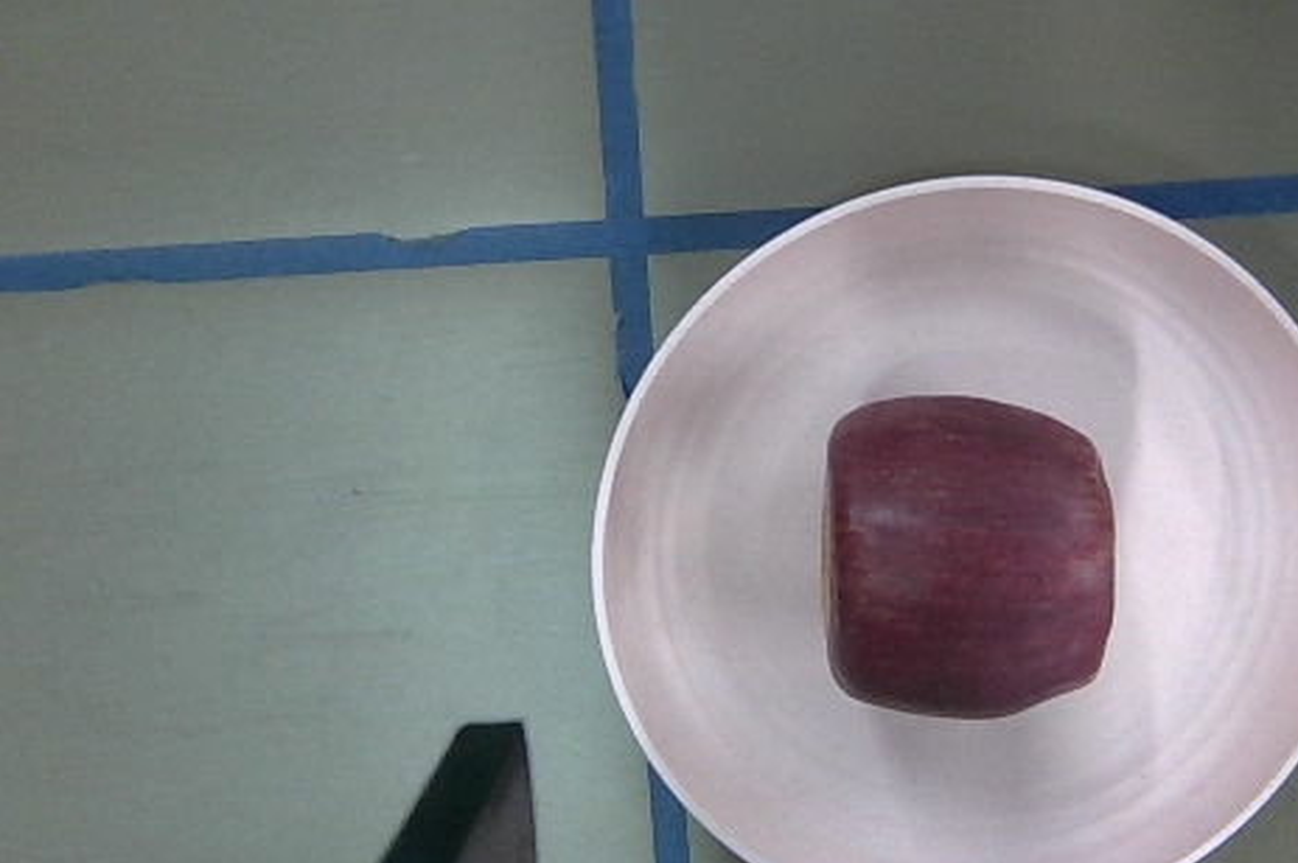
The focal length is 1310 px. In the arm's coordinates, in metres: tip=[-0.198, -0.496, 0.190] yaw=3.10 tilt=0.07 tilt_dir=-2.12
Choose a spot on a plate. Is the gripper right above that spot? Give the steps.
Plate: at (1058, 301)
Spot straight below the gripper: (876, 532)
Offset right in the image ≈ 0.050 m
Offset up in the image ≈ 0.046 m
Image right, in the arm's axes = (cos(yaw), sin(yaw)) = (cos(3.10), sin(3.10)) = (-0.999, 0.042)
Image up, in the arm's axes = (-sin(yaw), cos(yaw)) = (-0.042, -0.999)
Move = offset right × image right + offset up × image up = 0.050 × (-0.999, 0.042) + 0.046 × (-0.042, -0.999) = (-0.052, -0.044) m
Goal = tip + move = (-0.198, -0.496) + (-0.052, -0.044) = (-0.250, -0.540) m
Length of the move = √((-0.052)² + (-0.044)²) = 0.068 m
Lined up (within 0.02 m)? 0.068 ≥ 0.02, so no
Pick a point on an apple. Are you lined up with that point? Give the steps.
Apple: at (968, 514)
Spot straight below the gripper: (876, 532)
Offset right in the image ≈ 0.019 m
Offset up in the image ≈ 0.004 m
Image right, in the arm's axes = (cos(yaw), sin(yaw)) = (cos(3.10), sin(3.10)) = (-0.999, 0.042)
Image up, in the arm's axes = (-sin(yaw), cos(yaw)) = (-0.042, -0.999)
Move = offset right × image right + offset up × image up = 0.019 × (-0.999, 0.042) + 0.004 × (-0.042, -0.999) = (-0.019, -0.003) m
Goal = tip + move = (-0.198, -0.496) + (-0.019, -0.003) = (-0.217, -0.499) m
Length of the move = √((-0.019)² + (-0.003)²) = 0.019 m
Lined up (within 0.02 m)? 0.019 < 0.02, so yes
